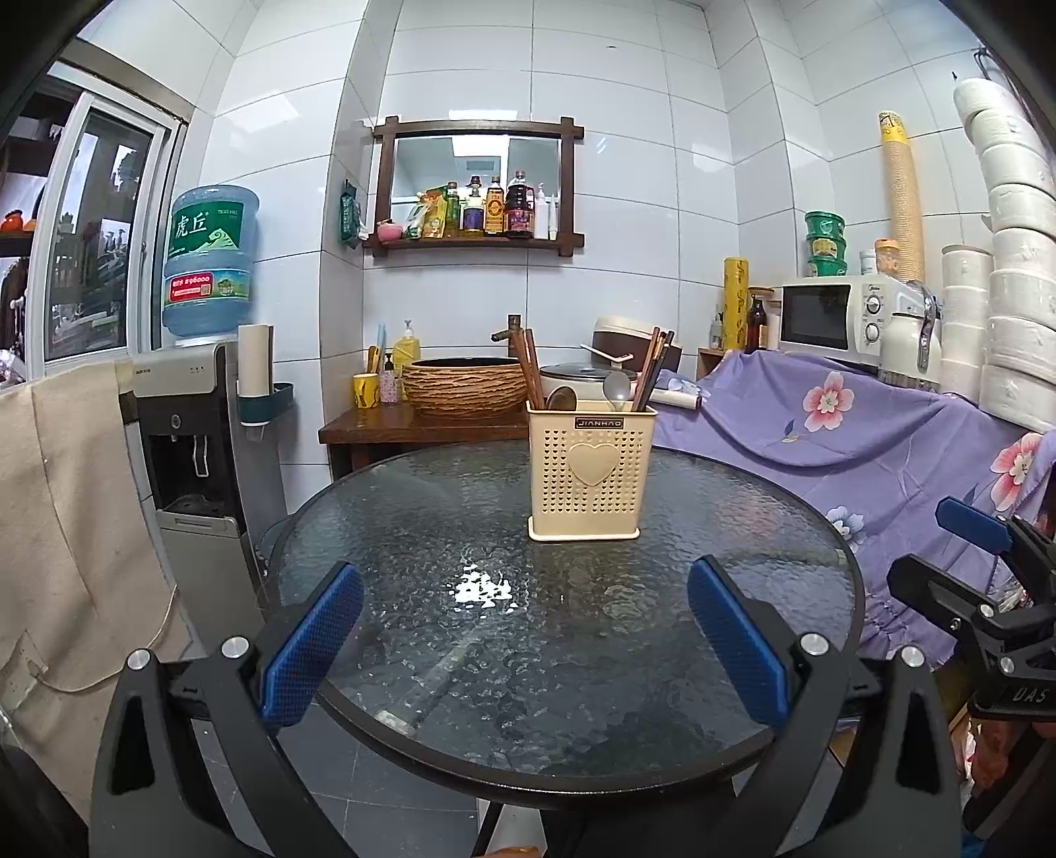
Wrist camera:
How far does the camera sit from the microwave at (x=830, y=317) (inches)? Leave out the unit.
34.5
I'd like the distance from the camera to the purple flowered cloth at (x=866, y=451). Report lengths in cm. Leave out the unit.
64.5
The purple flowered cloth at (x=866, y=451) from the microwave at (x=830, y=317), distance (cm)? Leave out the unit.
46.5
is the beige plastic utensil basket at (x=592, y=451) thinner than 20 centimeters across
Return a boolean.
true
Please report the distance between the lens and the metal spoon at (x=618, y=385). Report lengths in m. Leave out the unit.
0.482
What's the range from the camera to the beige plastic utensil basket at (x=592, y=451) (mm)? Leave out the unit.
438
